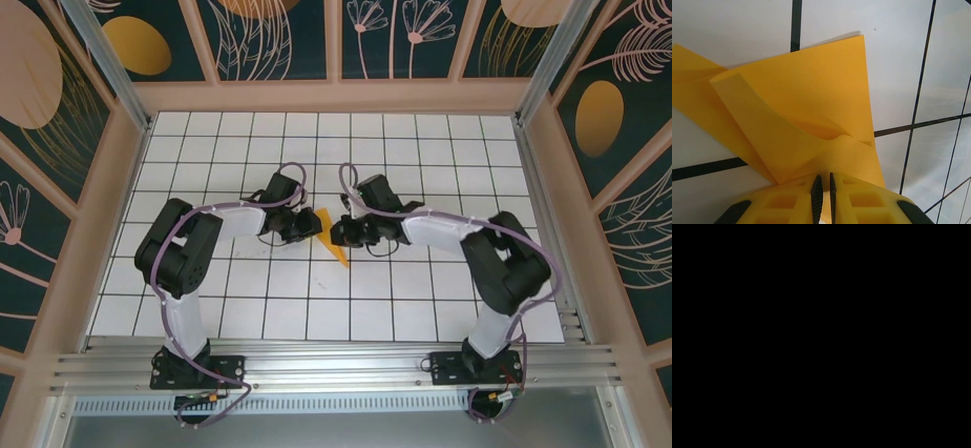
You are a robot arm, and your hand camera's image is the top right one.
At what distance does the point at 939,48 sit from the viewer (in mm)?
137

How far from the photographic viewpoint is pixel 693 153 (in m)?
0.059

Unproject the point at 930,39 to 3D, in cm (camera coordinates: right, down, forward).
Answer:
(7.6, -5.1, 12.6)

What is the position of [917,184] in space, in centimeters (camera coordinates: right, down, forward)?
(8.7, 6.4, 16.5)

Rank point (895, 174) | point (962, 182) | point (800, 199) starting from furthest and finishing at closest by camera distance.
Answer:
point (962, 182) > point (895, 174) > point (800, 199)

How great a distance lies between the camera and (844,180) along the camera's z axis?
0.266 feet

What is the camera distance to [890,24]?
0.099 m

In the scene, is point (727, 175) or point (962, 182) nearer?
point (727, 175)

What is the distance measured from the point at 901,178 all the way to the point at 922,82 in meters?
0.076

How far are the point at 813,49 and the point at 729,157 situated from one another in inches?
2.05

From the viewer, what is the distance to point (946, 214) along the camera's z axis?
23.8cm

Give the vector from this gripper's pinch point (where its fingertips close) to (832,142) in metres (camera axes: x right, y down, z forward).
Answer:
(0.004, -0.020, -0.004)

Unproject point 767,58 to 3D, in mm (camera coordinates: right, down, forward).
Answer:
(-19, -19, 66)

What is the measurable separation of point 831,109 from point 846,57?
26 millimetres

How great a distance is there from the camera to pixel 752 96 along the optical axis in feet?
0.213

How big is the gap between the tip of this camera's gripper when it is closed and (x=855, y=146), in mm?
25

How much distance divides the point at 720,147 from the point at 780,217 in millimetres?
31

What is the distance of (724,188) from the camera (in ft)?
0.219

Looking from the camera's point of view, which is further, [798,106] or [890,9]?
[890,9]

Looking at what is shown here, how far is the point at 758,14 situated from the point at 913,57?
10.0 cm

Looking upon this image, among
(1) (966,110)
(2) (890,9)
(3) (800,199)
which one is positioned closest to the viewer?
(3) (800,199)

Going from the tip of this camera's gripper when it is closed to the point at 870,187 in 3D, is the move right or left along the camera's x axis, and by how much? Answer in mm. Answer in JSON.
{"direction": "right", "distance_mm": 18}

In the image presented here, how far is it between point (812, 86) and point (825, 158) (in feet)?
0.118

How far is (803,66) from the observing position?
74mm

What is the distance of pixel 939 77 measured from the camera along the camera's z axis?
146 mm

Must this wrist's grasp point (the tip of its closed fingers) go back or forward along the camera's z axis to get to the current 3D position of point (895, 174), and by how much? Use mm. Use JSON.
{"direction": "forward", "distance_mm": 44}

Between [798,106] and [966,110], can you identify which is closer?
[798,106]
